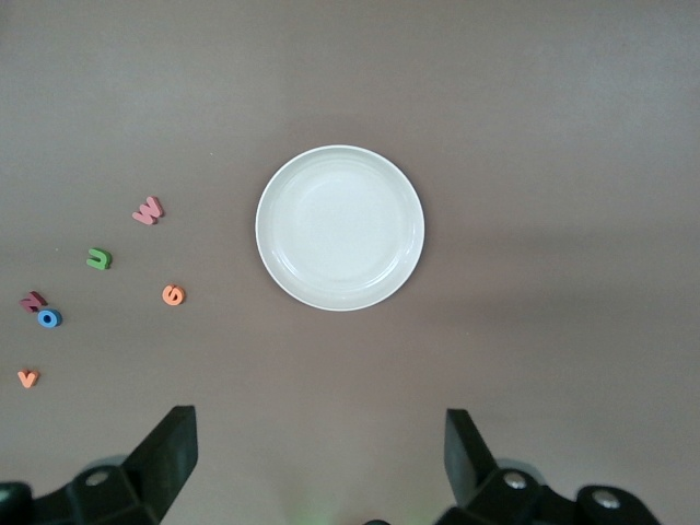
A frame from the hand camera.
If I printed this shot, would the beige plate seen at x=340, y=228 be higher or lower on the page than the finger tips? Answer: higher
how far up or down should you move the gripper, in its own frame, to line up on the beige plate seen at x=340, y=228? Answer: 6.2 centimetres up
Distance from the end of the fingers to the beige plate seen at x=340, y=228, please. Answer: approx. 36.9 centimetres
